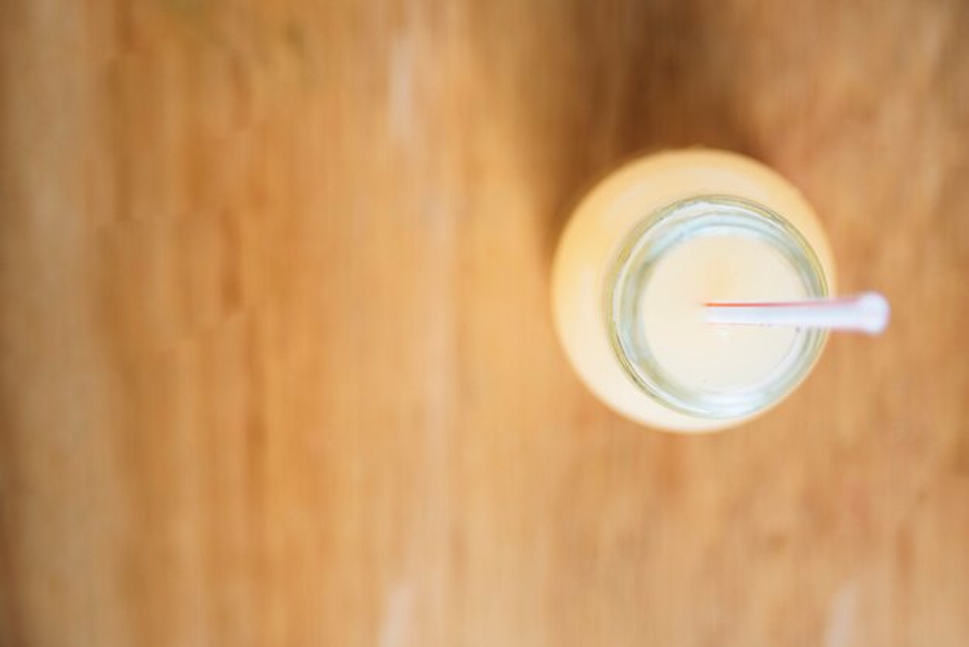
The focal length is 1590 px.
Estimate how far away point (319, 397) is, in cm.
38.8
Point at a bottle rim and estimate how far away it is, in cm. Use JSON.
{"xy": [641, 271], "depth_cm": 33.2}
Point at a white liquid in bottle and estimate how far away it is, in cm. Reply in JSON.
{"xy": [683, 288], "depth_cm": 33.2}
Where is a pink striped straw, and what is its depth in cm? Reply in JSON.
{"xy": [808, 313], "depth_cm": 30.2}
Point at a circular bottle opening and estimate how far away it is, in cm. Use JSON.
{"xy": [683, 333], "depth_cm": 33.4}
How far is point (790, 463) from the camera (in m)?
0.388
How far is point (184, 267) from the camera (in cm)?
38.4
